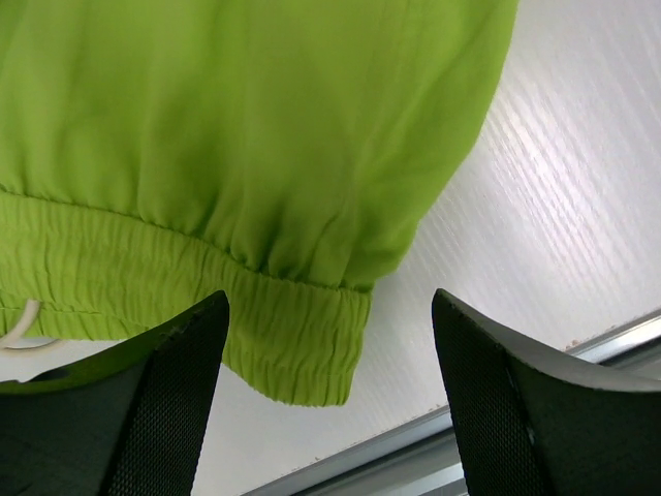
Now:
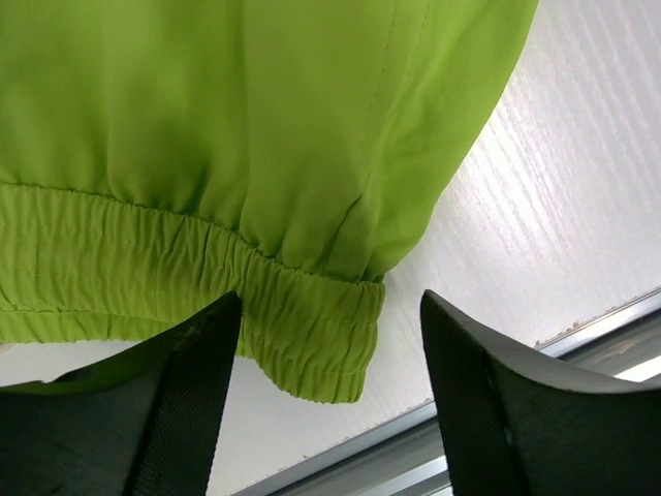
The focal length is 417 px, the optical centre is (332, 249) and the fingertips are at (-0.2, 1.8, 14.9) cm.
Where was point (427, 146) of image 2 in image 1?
[406, 170]
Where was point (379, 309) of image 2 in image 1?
[361, 316]
